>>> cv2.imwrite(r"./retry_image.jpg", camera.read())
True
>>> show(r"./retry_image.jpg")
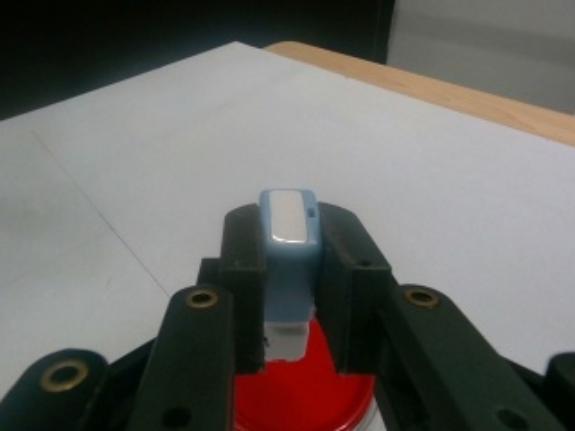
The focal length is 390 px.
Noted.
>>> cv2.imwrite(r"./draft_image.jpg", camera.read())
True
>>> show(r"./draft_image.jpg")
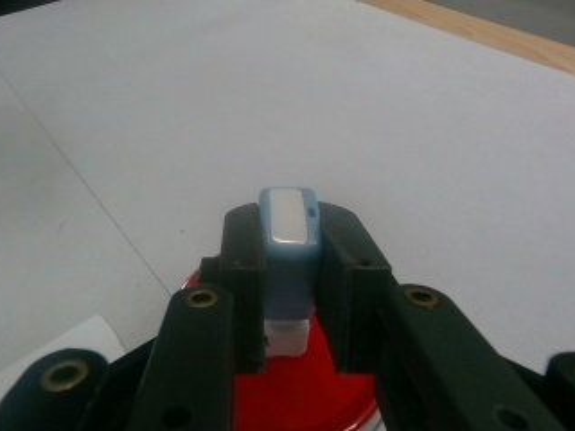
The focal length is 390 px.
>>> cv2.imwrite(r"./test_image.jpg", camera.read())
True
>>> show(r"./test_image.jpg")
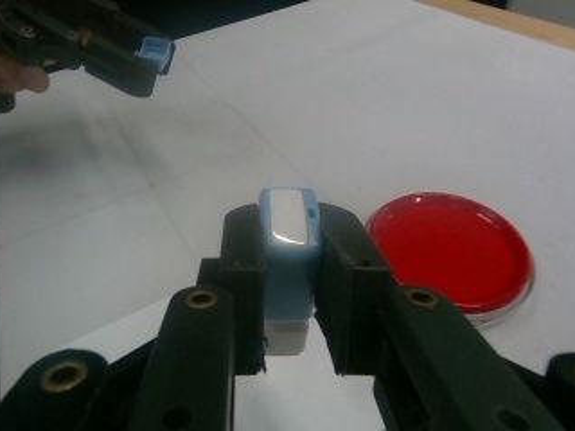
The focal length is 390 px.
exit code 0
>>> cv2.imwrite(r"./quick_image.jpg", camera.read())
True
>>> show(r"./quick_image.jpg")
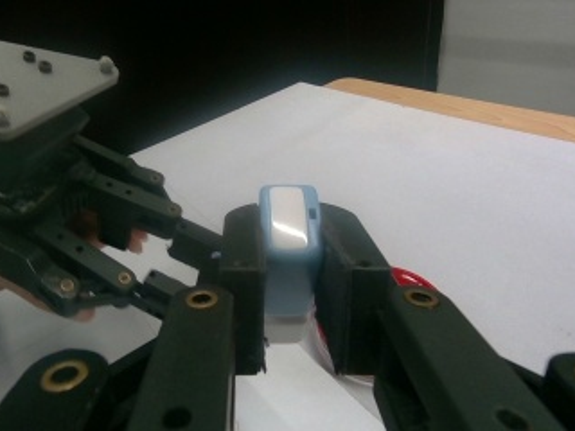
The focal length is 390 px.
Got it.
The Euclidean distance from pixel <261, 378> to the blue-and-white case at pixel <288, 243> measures 16.2 centimeters.
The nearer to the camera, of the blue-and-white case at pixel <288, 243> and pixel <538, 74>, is the blue-and-white case at pixel <288, 243>.
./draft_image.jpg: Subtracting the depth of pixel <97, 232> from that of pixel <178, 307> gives -10.9 centimeters.
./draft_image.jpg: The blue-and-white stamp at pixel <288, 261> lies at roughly 8.9 centimeters from the camera.
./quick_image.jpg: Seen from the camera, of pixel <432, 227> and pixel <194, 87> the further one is pixel <194, 87>.
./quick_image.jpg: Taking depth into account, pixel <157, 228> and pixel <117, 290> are 4.6 centimeters apart.
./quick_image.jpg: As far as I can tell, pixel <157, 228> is 19.5 centimeters from the camera.
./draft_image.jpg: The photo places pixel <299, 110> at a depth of 24.6 centimeters.
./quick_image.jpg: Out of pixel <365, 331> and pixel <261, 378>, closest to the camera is pixel <365, 331>.
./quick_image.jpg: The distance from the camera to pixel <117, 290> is 15.6 centimeters.
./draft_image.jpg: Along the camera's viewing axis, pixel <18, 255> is 16.4 centimeters out.
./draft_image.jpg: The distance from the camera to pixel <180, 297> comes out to 6.9 centimeters.
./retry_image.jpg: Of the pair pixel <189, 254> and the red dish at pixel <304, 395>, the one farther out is pixel <189, 254>.
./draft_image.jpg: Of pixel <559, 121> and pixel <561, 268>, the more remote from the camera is pixel <559, 121>.
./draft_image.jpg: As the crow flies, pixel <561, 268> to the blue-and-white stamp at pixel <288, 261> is 14.3 centimeters.
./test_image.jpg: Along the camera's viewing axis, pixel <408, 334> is 6.4 centimeters out.
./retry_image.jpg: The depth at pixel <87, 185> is 29.4 centimeters.
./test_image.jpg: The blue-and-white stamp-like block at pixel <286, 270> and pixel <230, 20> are 52.8 centimeters apart.
